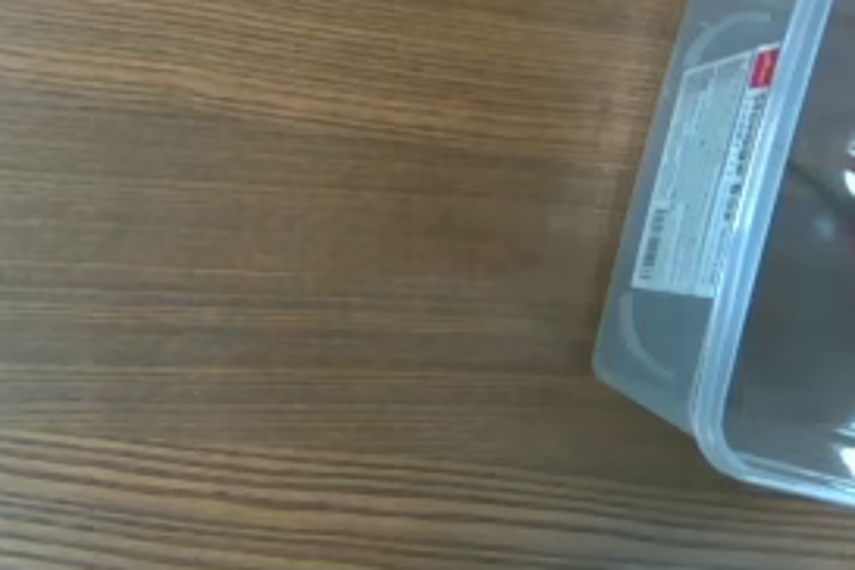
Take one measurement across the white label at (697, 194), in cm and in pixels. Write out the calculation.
Actual span ≈ 7.8 cm
Edge pixels: (673, 292), (731, 58)
Span in pixels = √((731 - 673)² + (292 - 58)²) = 241 px
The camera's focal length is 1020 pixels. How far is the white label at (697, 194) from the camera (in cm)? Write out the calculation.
Depth = focal length × actual span / span in pixels = 1020 × 7.8 / 241 = 33.0 cm
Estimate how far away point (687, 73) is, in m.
0.364
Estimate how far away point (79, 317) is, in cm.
36.1
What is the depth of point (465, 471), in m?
0.389
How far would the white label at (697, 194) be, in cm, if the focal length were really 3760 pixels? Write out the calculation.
Depth = focal length × actual span / span in pixels = 3760 × 7.8 / 241 = 121.7 cm
